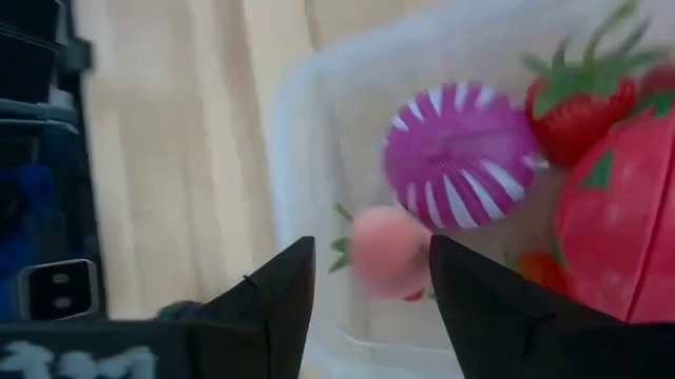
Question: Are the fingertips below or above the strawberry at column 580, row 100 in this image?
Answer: The fingertips appear below the strawberry at column 580, row 100 in the image.

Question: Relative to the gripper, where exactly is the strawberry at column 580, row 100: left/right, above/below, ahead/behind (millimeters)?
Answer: 63mm to the right, 45mm up and 11mm forward from the fingertips.

